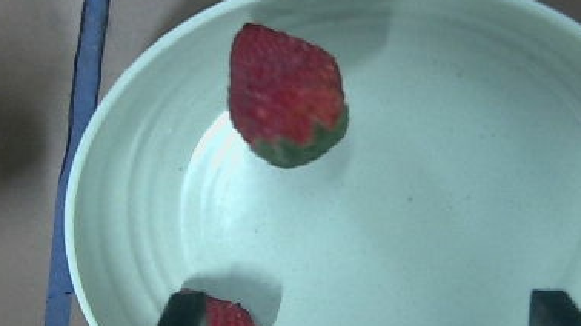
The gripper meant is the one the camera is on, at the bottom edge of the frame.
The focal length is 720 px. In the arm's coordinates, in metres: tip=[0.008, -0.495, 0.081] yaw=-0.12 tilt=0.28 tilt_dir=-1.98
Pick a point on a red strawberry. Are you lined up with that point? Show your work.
Red strawberry: pixel (289, 109)
Spot straight below the gripper: (376, 160)
Offset right in the image: about -0.023 m
Offset up in the image: about 0.030 m
Image right, in the arm's axes = (cos(yaw), sin(yaw)) = (cos(-0.12), sin(-0.12)) = (0.993, -0.120)
Image up, in the arm's axes = (-sin(yaw), cos(yaw)) = (0.120, 0.993)
Move = offset right * image right + offset up * image up = -0.023 * (0.993, -0.120) + 0.030 * (0.120, 0.993) = (-0.019, 0.033) m
New position = tip + move = (0.008, -0.495) + (-0.019, 0.033) = (-0.011, -0.462) m
Distance to move = sqrt((-0.019)^2 + 0.033^2) = 0.038 m
Lined up (within 0.02 m)? 0.038 >= 0.02, so no
